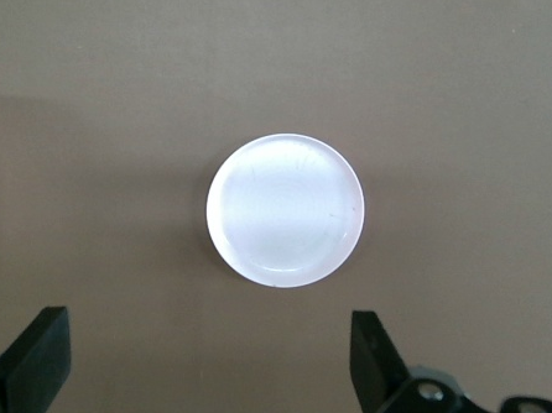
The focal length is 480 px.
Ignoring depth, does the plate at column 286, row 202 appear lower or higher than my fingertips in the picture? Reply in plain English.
In the picture, the plate at column 286, row 202 appears higher than the fingertips.
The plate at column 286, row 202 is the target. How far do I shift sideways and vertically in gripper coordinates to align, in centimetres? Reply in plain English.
The sideways and vertical offset from the gripper's axis to the plate at column 286, row 202 is 6.2 cm to the right and 5.3 cm down.
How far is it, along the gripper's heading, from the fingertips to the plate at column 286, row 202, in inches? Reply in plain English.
The forward distance from the fingertips along the tool axis to the plate at column 286, row 202 is 16.1 in.
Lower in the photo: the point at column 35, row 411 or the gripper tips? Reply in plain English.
In the photo, the point at column 35, row 411 appears lower than the gripper tips.
